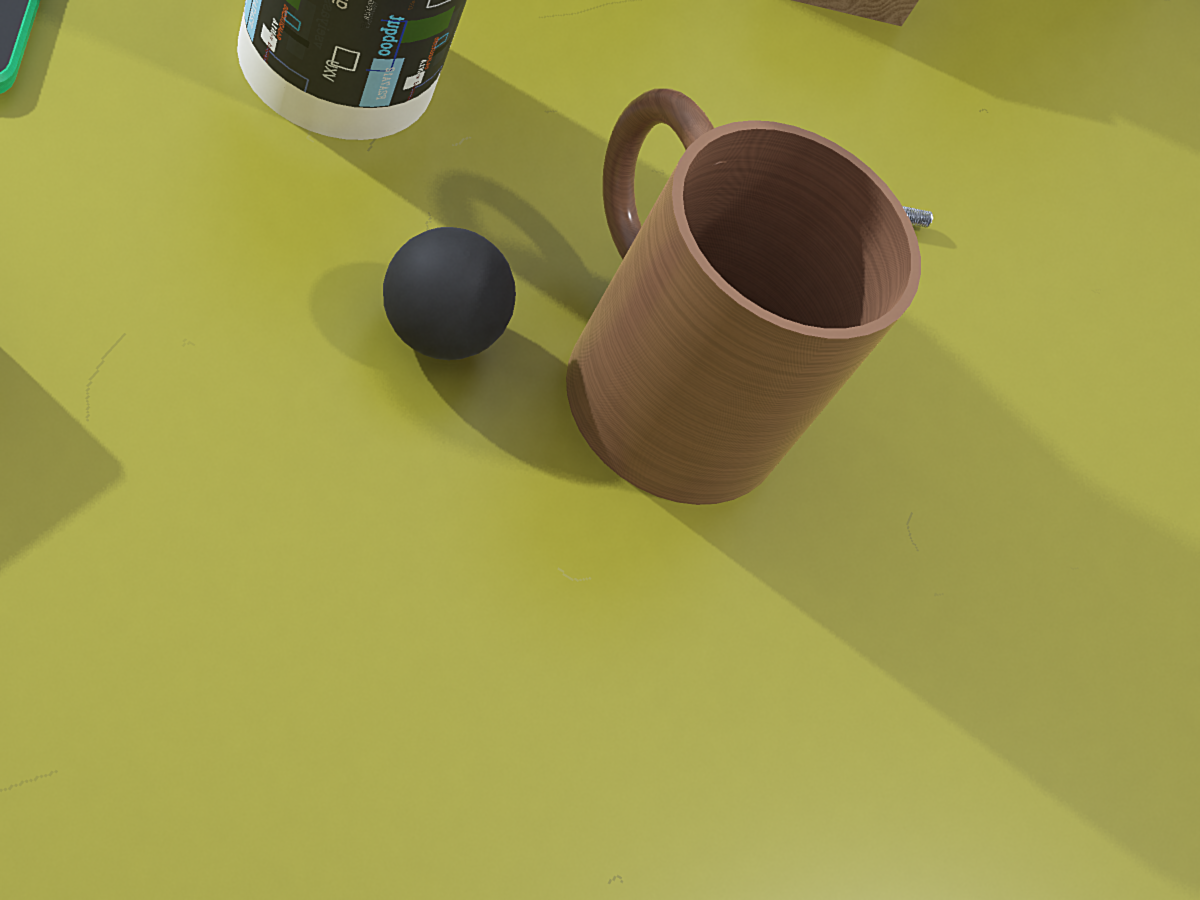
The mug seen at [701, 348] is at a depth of 42.5 cm.
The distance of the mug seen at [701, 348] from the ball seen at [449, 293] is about 7.4 cm.
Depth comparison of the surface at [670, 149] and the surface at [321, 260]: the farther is the surface at [670, 149].
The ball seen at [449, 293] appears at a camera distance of 44.8 cm.
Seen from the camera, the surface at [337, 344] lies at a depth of 46.9 cm.
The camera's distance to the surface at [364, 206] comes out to 49.8 cm.
